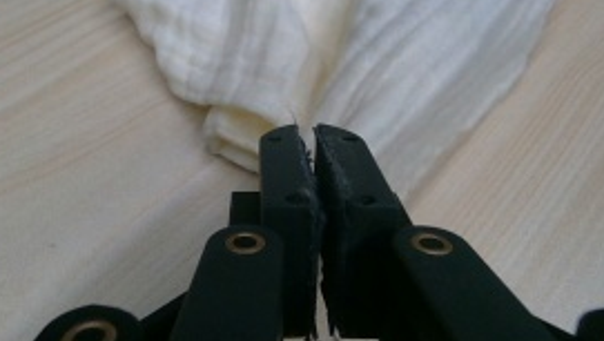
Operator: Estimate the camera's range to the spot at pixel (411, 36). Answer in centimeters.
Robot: I'd estimate 16.6 cm.
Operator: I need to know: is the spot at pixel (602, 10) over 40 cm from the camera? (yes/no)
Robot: no
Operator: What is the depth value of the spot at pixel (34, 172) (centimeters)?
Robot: Its depth is about 14.7 cm.
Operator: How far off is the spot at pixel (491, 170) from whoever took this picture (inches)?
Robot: Close to 6.9 in.
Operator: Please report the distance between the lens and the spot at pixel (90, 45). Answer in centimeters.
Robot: Maybe 17.1 cm.
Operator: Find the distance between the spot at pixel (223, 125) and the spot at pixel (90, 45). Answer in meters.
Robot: The distance is about 0.064 m.
